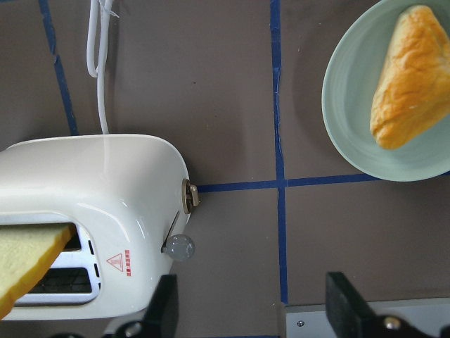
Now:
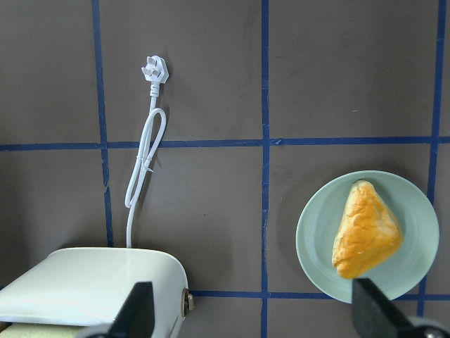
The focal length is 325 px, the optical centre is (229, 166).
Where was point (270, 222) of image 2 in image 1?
[284, 85]
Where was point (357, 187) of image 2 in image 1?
[408, 15]
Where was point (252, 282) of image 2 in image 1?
[264, 169]
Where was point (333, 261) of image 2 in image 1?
[372, 127]
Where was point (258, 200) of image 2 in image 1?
[266, 54]
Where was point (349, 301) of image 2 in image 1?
[391, 179]
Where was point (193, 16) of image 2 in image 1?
out of view
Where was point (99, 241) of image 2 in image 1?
[63, 132]
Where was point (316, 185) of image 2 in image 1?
[346, 24]
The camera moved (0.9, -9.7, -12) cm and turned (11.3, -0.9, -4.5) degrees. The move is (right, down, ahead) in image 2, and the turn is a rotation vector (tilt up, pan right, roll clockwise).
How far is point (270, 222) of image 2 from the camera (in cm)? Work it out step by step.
In image 1: (284, 85)
Lens distortion: small
Without the rotation = (284, 85) rotated by (-11.3, 0.9, 4.5) degrees = (291, 155)
Disparity in y = 155 - 222 = -67 px
Pixels from centre = 155 - 166 = -11 px
Depth = (focal length * move down - pixels from centre * move ahead) / disparity = (325 * (-9.7) - (-11) * (-12)) / (-67) = (-3152.5 - 132) / (-67) = -3284.5 / (-67) = 49.0 cm
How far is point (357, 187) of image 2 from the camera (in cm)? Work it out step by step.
In image 1: (408, 15)
Lens distortion: small
Without the rotation = (408, 15) rotated by (-11.3, 0.9, 4.5) degrees = (411, 100)
Disparity in y = 100 - 187 = -87 px
Pixels from centre = 100 - 166 = -66 px
Depth = (focal length * move down - pixels from centre * move ahead) / disparity = (325 * (-9.7) - (-66) * (-12)) / (-87) = (-3152.5 - 792) / (-87) = -3944.5 / (-87) = 45.3 cm
